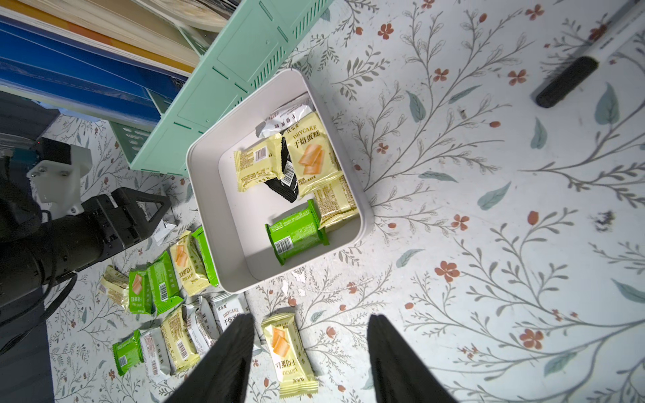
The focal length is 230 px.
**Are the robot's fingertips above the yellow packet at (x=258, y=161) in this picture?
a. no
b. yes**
a. no

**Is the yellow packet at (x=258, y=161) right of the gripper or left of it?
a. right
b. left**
b. left

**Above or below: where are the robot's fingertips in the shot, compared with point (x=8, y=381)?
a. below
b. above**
b. above

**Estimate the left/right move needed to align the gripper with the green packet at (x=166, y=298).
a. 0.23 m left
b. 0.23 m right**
a. 0.23 m left

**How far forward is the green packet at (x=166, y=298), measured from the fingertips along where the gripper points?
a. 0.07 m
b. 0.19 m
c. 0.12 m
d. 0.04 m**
b. 0.19 m

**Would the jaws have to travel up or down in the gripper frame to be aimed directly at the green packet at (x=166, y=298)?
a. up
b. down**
b. down

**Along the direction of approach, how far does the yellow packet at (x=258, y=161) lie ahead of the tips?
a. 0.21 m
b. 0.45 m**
a. 0.21 m

